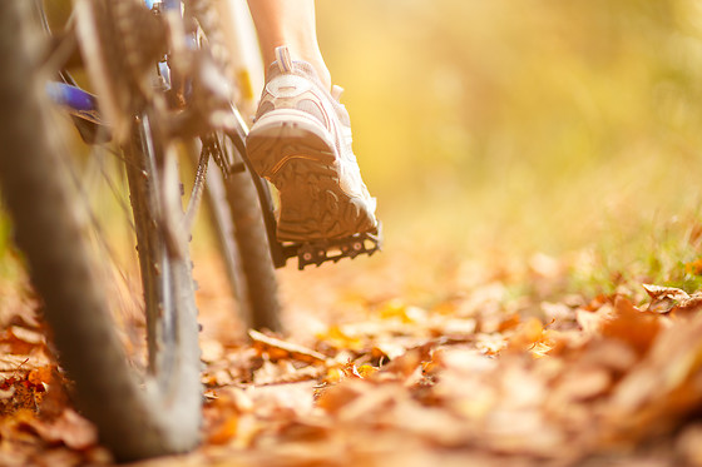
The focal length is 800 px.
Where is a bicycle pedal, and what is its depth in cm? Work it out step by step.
Position in the image: (336, 248)
Opposite edges: (291, 256), (381, 241)
Size in pixels = sqrt((381 - 291)**2 + (256 - 241)**2) = 91 px
Physical size ~ 9.8 cm
Distance = focal length * physical size / size in pixels = 800 * 9.8 / 91 = 86.2 cm
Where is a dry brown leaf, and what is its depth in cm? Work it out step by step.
Position in the image: (285, 349)
Opposite edges: (248, 334), (325, 362)
Size in pixels = sqrt((325 - 248)**2 + (362 - 334)**2) = 82 px
Physical size ~ 8.5 cm
Distance = focal length * physical size / size in pixels = 800 * 8.5 / 82 = 82.9 cm
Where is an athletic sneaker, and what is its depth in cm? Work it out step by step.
Position in the image: (309, 157)
Opposite edges: (276, 49), (334, 237)
Size in pixels = sqrt((334 - 276)**2 + (237 - 49)**2) = 197 px
Physical size ~ 18.9 cm
Distance = focal length * physical size / size in pixels = 800 * 18.9 / 197 = 76.8 cm
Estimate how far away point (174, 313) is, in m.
0.632
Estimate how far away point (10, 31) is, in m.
0.517
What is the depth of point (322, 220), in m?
0.804
